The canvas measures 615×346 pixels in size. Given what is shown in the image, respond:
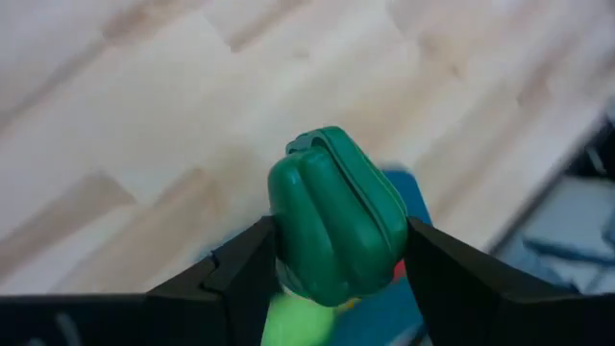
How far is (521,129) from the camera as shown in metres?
0.414

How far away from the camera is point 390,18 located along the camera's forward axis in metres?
0.323

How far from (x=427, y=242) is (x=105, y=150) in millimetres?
249

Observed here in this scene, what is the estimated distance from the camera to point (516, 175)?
417mm

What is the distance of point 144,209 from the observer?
0.254 meters

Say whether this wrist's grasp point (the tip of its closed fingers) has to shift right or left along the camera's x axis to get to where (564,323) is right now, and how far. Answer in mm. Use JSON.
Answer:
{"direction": "right", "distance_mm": 27}

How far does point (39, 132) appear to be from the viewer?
224 mm

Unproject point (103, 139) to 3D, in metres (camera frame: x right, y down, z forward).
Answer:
(-0.160, -0.028, 0.238)

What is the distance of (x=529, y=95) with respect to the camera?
414mm

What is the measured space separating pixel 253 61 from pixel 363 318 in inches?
9.81

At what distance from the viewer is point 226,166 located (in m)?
0.274

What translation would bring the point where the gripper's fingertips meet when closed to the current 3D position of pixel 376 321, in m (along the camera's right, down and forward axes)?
(0.049, 0.111, 0.166)

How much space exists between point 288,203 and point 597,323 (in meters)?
0.076

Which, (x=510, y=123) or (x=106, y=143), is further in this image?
(x=510, y=123)

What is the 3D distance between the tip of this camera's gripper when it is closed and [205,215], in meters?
0.192

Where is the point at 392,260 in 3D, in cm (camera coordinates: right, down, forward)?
(2.4, 2.5, 9.2)

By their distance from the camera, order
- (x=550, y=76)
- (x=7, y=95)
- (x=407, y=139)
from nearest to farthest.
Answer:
(x=7, y=95)
(x=407, y=139)
(x=550, y=76)

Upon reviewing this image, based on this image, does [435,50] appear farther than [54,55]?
Yes

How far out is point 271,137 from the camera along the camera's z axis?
0.286 m

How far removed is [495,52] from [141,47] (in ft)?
1.289

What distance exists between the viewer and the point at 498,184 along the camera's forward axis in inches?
15.95

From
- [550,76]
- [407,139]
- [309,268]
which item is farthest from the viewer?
[550,76]

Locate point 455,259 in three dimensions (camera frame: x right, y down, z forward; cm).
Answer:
(3.4, 2.0, 7.3)

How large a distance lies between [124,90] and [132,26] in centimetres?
4.9

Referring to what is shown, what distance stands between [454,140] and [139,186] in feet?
1.104

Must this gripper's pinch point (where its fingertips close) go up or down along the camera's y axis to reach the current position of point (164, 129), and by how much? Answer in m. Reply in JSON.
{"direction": "up", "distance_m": 0.057}
